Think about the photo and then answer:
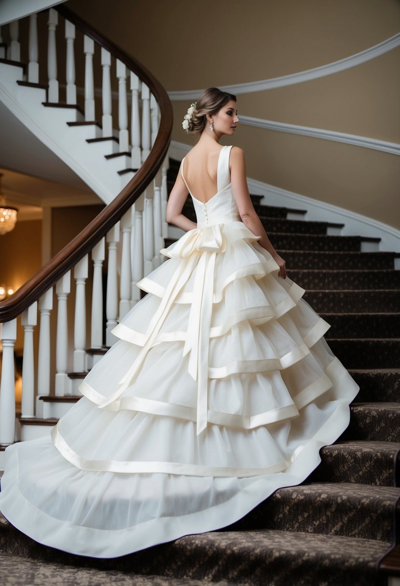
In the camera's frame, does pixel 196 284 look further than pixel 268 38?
No

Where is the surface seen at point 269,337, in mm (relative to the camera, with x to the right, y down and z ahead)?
(276, 176, 2252)

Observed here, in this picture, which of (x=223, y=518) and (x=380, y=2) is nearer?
(x=223, y=518)

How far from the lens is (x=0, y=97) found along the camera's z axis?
4.27 metres

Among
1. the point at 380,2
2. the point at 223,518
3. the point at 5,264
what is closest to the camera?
the point at 223,518

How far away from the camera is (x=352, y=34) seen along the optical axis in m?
5.14

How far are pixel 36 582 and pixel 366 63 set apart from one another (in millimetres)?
4740

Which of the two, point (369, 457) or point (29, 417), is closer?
point (369, 457)

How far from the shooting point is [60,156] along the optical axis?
4418mm

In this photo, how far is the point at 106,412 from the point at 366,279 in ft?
8.12

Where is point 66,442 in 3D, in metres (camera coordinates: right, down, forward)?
(-0.50, 0.56, 2.14)

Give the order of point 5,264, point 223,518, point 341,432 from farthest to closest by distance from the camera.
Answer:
point 5,264, point 341,432, point 223,518

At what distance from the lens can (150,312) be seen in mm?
2389

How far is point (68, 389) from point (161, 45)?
14.5 feet

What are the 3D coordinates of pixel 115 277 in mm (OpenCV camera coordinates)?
(-464, -83, 3125)

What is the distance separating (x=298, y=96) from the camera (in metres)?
5.48

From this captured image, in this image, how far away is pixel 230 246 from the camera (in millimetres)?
2414

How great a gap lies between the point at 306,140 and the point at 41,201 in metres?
3.42

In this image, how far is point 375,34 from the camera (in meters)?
4.96

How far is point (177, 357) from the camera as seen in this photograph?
215 centimetres

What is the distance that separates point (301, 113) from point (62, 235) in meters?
3.19

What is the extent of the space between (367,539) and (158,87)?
325cm

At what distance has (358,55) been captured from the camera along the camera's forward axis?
16.5 feet
